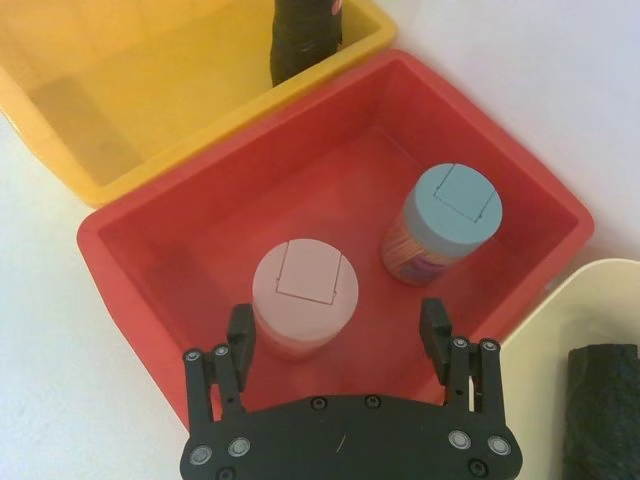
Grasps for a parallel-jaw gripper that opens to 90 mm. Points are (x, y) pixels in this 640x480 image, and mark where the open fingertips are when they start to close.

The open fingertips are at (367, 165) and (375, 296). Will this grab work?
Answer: No

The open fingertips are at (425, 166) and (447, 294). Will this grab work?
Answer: Yes

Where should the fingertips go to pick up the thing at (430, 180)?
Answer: [[392, 188], [484, 265]]

